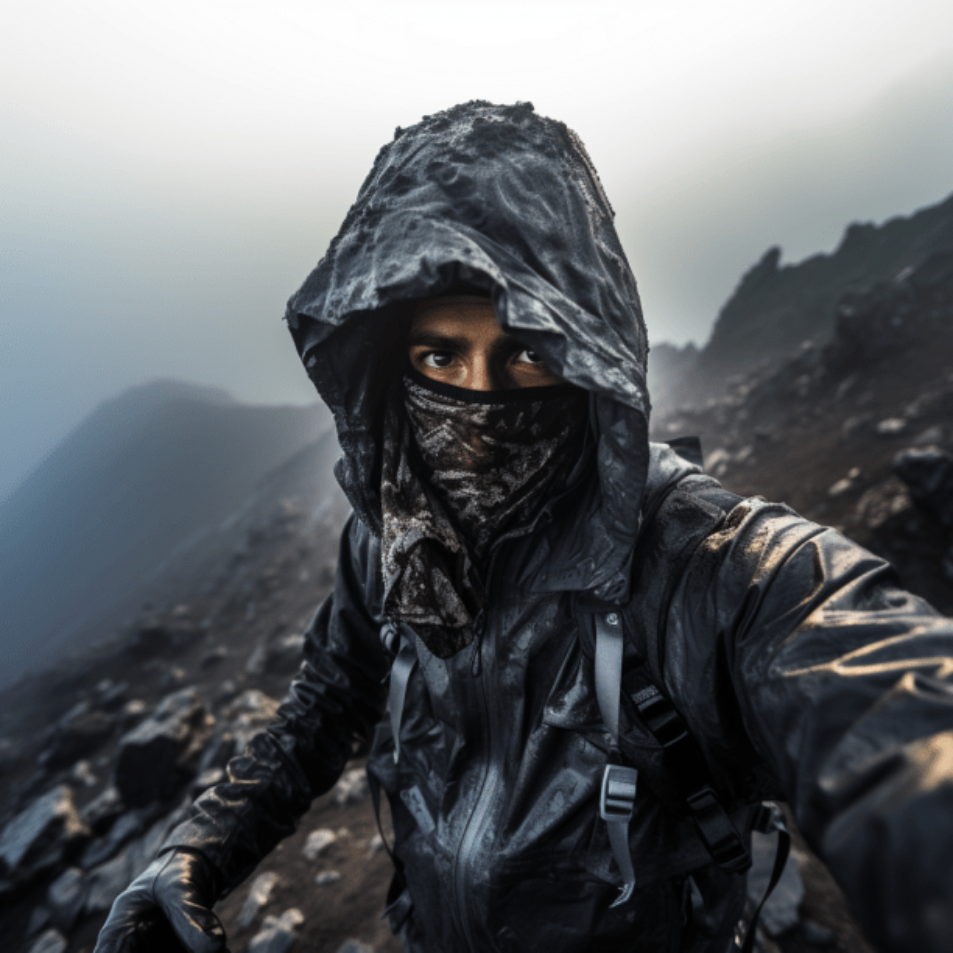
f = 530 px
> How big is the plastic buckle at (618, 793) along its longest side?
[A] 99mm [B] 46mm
B
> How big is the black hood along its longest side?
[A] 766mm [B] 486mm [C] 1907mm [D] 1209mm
B
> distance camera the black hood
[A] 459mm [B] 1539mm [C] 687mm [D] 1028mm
A
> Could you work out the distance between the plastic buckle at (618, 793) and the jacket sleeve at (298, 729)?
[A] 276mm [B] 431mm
B
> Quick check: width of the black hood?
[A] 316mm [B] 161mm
A
